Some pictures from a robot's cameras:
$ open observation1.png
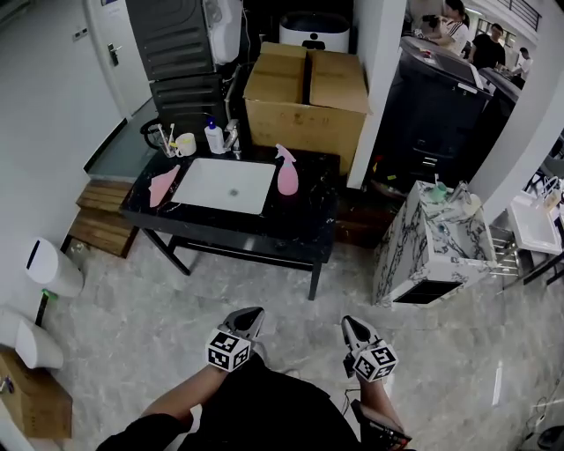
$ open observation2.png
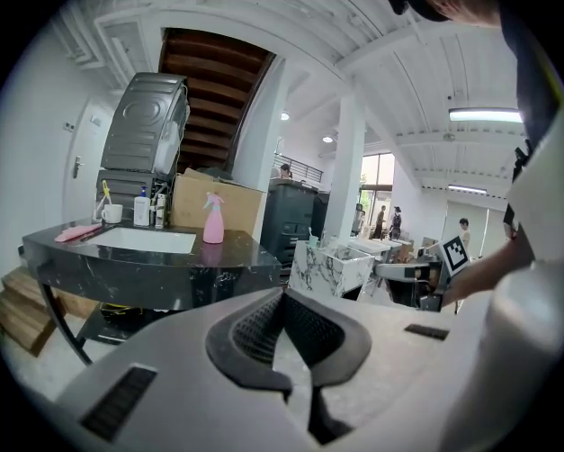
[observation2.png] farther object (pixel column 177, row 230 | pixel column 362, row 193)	Pixel column 362, row 193
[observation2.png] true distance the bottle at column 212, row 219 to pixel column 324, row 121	235.2 inches
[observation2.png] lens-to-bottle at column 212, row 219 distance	20.5 inches
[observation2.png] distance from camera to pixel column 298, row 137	213.4 inches
